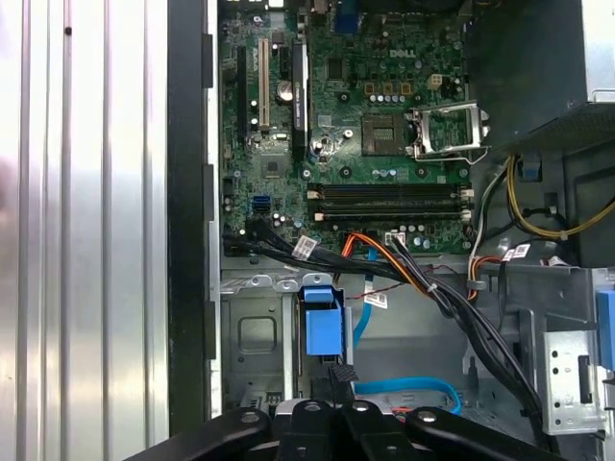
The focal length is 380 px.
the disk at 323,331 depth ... 22.3 centimeters
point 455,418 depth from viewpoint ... 11.2 centimeters
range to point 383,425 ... 10.9 centimeters
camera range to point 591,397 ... 22.6 centimeters
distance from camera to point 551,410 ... 22.4 centimeters
